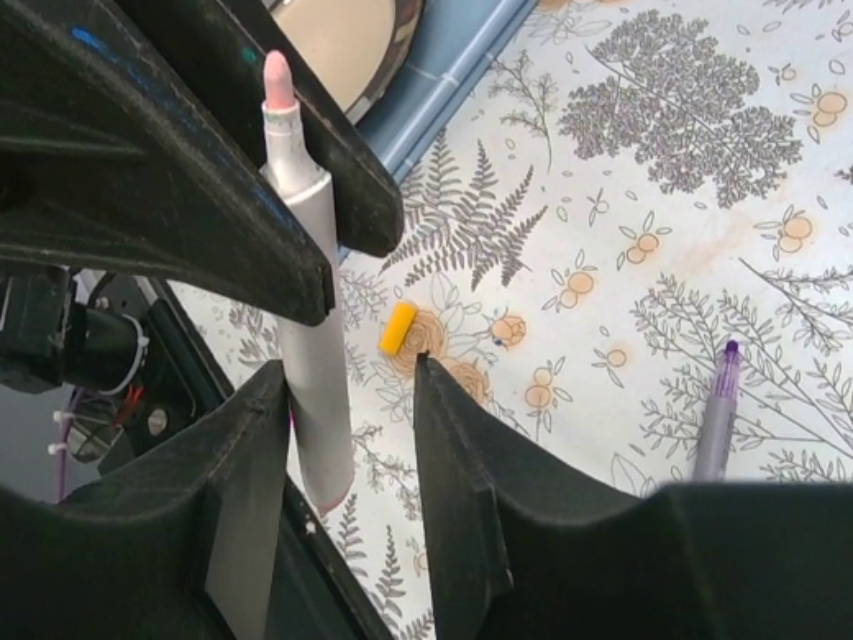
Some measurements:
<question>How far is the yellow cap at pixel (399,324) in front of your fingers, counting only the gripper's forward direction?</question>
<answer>144 mm</answer>
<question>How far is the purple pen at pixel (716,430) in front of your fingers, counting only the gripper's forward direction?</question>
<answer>43 mm</answer>
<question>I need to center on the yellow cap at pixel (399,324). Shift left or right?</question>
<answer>right</answer>
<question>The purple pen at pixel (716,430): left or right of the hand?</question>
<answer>right</answer>
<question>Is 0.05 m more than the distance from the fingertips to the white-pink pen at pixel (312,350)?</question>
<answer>yes</answer>
